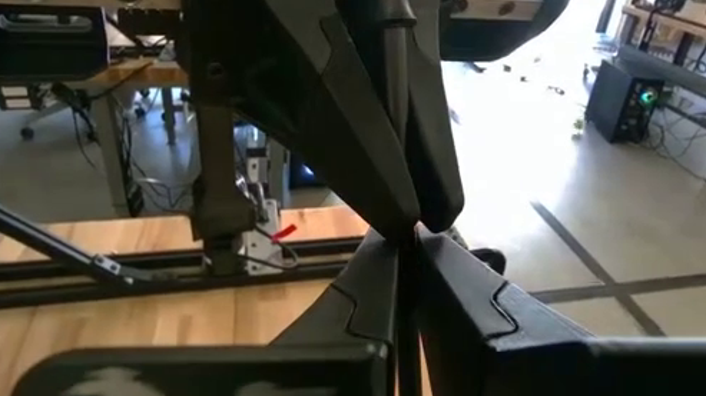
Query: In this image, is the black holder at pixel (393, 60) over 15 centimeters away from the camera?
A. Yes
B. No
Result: B
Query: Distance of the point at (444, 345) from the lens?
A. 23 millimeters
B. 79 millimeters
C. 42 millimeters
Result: B
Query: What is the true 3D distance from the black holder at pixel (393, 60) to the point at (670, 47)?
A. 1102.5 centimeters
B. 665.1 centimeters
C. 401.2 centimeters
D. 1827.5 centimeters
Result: C
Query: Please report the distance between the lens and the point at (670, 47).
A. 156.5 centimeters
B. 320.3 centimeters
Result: B
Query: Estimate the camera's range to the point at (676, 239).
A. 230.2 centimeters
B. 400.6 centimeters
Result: A
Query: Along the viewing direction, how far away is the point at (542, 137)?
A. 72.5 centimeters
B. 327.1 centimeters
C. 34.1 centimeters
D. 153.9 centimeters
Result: B
